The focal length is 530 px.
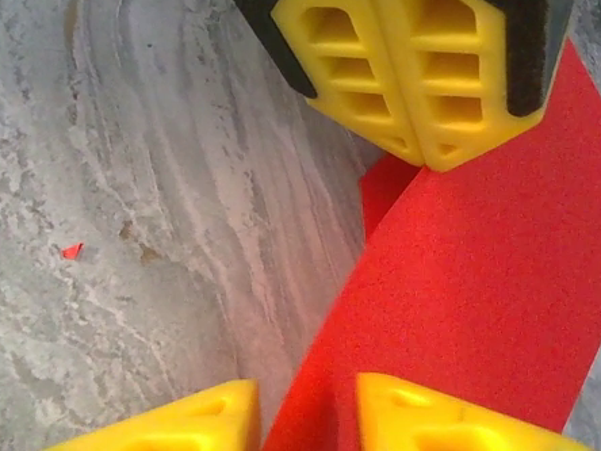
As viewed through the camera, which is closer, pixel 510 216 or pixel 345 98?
pixel 345 98

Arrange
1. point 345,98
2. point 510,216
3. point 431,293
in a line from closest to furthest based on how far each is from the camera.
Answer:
point 345,98 < point 431,293 < point 510,216

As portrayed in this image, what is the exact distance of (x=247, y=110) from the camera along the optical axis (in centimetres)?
14.9

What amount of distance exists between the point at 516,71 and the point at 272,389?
90 millimetres

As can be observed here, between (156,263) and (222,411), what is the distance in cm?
5.5

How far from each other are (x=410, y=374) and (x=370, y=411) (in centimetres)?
5.0

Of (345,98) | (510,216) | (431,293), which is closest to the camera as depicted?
(345,98)

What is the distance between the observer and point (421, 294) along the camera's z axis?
0.426 ft

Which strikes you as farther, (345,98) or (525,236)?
(525,236)

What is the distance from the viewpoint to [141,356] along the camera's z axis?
118 millimetres

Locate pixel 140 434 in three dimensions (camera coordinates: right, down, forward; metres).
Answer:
(-0.022, 0.028, 0.072)

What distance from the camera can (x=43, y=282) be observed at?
0.114 metres

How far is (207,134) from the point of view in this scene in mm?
141

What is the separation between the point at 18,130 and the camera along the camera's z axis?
0.120 meters

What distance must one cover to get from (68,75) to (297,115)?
0.206ft

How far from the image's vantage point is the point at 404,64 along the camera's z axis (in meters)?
0.090

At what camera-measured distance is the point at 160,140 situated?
5.31 inches

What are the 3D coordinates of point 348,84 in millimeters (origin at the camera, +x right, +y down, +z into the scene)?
(9, -28, 103)

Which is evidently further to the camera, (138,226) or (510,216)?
(510,216)

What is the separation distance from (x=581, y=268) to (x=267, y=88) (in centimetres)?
11.9

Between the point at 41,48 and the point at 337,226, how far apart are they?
9.0 cm

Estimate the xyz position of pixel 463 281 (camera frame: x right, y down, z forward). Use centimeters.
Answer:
(4.3, 1.5, 14.0)

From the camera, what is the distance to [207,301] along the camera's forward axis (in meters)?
0.128
